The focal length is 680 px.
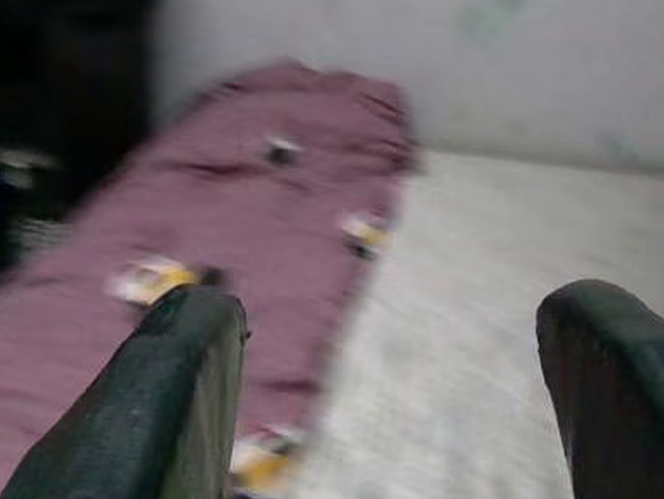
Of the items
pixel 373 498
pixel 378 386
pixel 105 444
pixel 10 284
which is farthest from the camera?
pixel 10 284

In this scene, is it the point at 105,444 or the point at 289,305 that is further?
the point at 289,305

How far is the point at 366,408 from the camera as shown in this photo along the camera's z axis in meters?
0.70

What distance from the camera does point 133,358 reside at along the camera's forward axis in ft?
0.24

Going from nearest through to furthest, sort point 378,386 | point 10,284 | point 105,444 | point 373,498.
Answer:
point 105,444 < point 373,498 < point 378,386 < point 10,284

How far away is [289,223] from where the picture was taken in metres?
1.01

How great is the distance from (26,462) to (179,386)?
0.01 meters

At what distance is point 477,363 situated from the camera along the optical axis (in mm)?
776

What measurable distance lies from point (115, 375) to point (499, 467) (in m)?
0.62

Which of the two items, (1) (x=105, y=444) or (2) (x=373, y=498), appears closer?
(1) (x=105, y=444)

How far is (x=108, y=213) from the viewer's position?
1017 mm

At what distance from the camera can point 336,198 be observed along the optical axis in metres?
1.09

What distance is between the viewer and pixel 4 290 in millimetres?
864

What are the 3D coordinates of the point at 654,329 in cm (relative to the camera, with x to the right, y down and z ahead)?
(3.7, 0.9, 7.8)

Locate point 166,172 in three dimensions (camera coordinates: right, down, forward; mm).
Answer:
(-272, -124, 1127)

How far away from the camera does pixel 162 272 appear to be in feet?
2.91

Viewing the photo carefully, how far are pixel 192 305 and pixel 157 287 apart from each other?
0.80 m

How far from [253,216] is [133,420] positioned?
3.164 feet

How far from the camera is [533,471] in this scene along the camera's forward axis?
63.1 cm

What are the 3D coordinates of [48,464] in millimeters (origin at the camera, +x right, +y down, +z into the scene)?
(-25, 19, 60)

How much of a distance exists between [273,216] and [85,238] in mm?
267

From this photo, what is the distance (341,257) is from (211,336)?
0.86 meters
